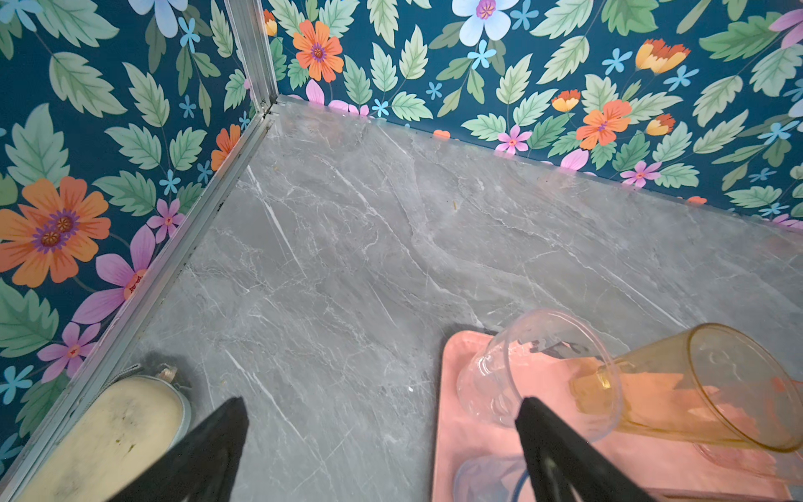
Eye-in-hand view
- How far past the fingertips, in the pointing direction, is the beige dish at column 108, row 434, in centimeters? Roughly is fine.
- approximately 7 cm
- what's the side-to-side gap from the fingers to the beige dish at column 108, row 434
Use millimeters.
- left by 220 mm
